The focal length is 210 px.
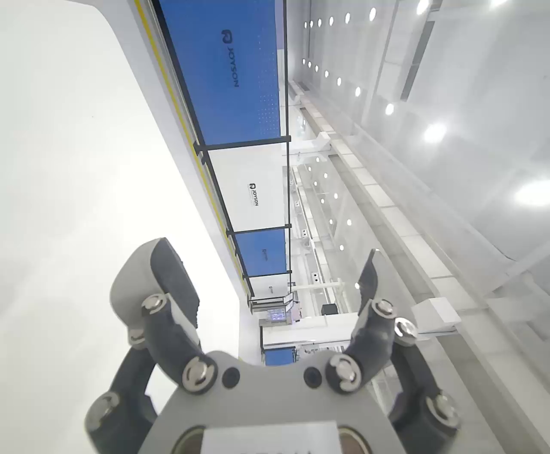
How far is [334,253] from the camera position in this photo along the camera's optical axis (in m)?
6.986

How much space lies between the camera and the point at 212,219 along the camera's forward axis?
2.594m

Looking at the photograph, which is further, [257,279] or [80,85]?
[257,279]

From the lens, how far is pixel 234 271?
353.9 cm

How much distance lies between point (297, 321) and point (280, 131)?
420.1cm

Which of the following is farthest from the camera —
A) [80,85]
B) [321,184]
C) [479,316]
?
[321,184]

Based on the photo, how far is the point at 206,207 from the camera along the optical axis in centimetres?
242.2

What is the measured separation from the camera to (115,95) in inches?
10.90

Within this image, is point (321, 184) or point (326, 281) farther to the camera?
point (321, 184)

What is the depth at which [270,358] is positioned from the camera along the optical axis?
4.566 meters

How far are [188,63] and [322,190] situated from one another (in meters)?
6.809

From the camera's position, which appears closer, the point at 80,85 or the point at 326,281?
the point at 80,85

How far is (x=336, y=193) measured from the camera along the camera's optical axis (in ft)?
23.164

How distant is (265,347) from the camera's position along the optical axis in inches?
181.34

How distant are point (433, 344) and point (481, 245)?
6.764 feet

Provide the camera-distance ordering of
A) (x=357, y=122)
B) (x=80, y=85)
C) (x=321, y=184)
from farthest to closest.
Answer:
(x=321, y=184) → (x=357, y=122) → (x=80, y=85)

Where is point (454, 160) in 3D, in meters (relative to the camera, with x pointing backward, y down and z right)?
(-3.835, -1.591, 3.685)

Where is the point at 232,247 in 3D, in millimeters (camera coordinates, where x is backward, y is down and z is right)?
(-3434, 155, -683)

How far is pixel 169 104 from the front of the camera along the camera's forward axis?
64.97 inches

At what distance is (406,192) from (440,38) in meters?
3.209

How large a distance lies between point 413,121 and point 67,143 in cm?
635.8

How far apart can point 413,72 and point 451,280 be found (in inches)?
190.60

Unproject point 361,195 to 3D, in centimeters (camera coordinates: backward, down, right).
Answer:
(-613.5, -138.9, 285.0)
